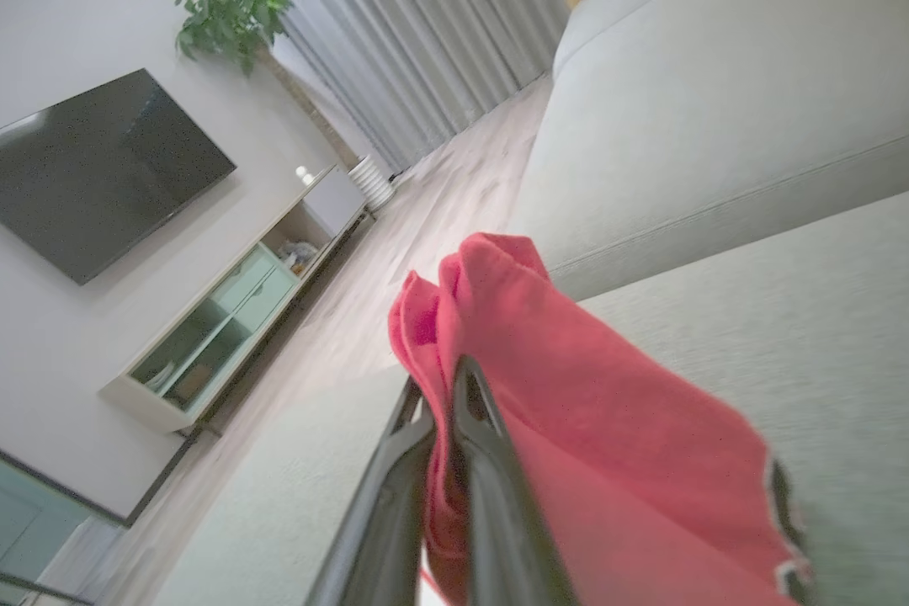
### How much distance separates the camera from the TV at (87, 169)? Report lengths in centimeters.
196.8 centimeters

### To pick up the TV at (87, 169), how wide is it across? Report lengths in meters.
0.738 meters

